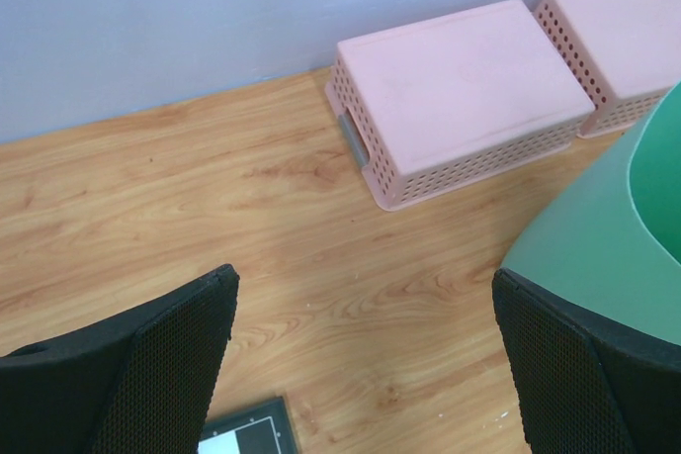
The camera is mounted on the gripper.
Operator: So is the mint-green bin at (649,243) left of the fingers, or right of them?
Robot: From what I can see, right.
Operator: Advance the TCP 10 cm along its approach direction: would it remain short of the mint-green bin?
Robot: nope
